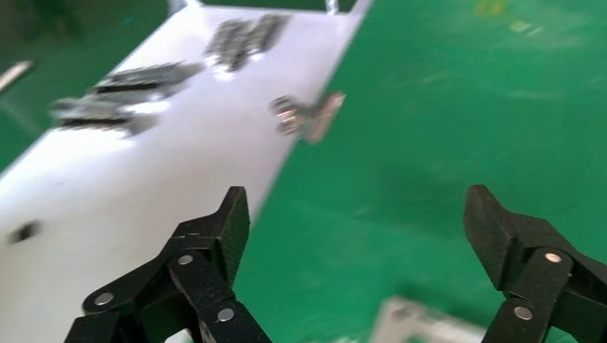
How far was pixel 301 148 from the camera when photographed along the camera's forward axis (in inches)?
15.80

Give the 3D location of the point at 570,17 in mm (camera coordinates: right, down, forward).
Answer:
(321, -186, 441)

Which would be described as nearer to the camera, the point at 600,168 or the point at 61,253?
the point at 600,168

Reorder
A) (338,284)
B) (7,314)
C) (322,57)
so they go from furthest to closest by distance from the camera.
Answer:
(322,57)
(7,314)
(338,284)

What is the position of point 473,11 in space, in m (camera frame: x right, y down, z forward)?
(0.218, -0.206, 0.480)

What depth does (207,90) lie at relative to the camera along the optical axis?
0.651 metres

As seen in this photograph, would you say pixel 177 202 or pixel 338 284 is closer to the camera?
pixel 338 284

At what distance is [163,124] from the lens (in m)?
0.614

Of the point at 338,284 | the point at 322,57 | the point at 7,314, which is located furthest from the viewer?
the point at 322,57

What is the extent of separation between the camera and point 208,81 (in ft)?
2.180

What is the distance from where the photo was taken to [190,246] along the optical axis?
4.82 inches

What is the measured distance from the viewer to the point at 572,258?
104 millimetres

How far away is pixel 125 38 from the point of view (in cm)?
213.6

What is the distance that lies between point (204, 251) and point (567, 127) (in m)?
0.373

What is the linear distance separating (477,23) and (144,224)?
0.488 m

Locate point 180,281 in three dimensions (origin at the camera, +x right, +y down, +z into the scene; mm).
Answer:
(-33, 30, 106)

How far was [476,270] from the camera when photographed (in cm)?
29.3

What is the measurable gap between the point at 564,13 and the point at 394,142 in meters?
0.287

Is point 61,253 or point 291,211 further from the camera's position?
point 61,253

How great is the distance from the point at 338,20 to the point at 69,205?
21.27 inches

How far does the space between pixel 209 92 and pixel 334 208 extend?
38.2 cm

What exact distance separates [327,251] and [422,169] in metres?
0.119

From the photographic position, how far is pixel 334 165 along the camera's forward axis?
15.00 inches
